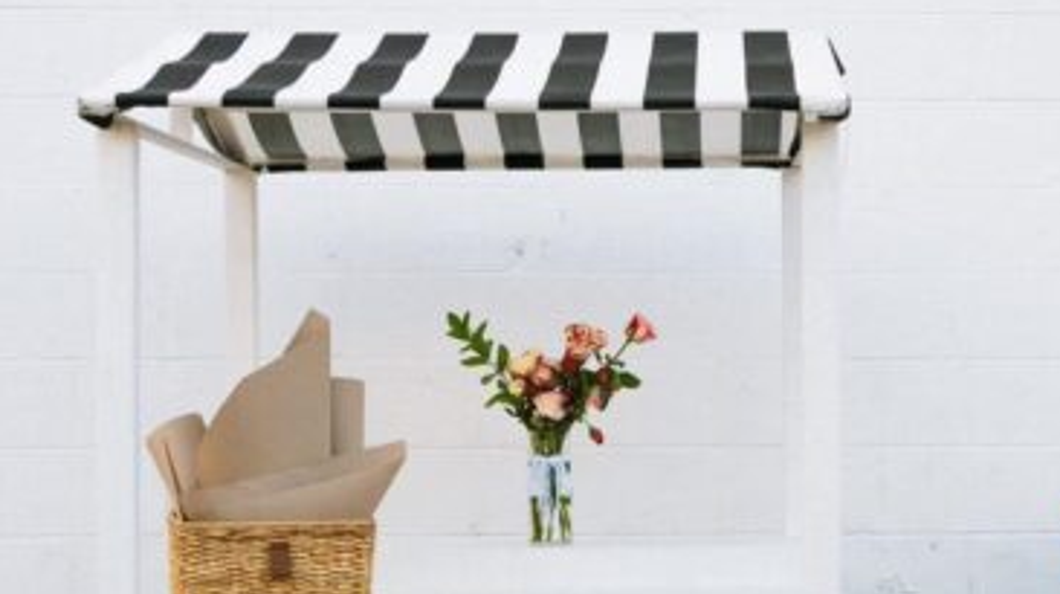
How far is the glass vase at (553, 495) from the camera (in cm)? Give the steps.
Edge pixels: (550, 454), (550, 547)
True span: about 19.3 cm
Span in the image = 547 - 454 = 93 px
Focal length: about 2120 px
Distance = focal length * true span / span in the image = 2120 * 19.3 / 93 = 440.0 cm
